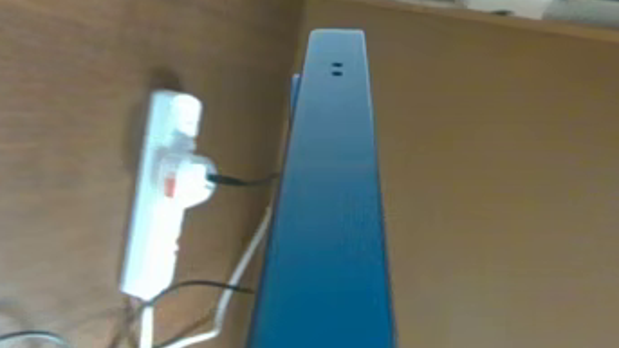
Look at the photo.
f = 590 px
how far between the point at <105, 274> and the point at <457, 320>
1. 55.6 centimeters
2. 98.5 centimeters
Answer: 1.
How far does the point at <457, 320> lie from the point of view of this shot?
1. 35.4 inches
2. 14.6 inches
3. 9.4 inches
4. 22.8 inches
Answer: 1.
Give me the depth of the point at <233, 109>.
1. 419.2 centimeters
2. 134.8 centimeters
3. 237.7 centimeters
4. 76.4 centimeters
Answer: 4.
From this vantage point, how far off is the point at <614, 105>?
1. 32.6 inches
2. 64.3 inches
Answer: 1.
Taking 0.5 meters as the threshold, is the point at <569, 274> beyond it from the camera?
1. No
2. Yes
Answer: 2.
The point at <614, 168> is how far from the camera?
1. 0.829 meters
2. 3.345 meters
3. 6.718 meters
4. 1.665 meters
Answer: 1.
